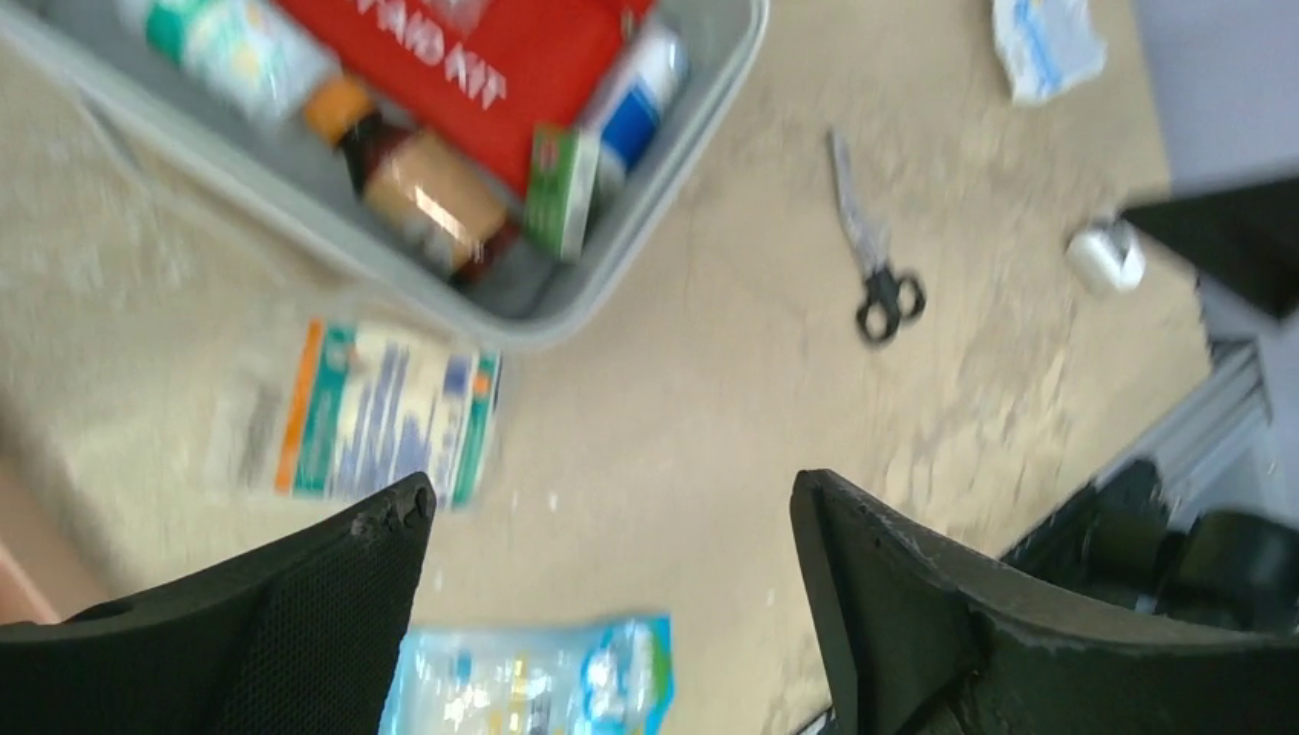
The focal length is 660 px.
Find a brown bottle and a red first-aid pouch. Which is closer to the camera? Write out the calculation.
Brown bottle: at (417, 184), depth ~ 28.0 cm
Red first-aid pouch: at (489, 80), depth ~ 31.4 cm
Depths: 28.0 < 31.4
Closer to the camera: brown bottle
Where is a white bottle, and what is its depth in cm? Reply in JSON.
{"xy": [236, 45], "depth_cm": 25.0}
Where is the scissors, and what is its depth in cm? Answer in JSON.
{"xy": [890, 307], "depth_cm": 45.7}
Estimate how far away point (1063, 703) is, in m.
0.062
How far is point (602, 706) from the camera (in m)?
0.365
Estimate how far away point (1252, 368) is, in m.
0.657
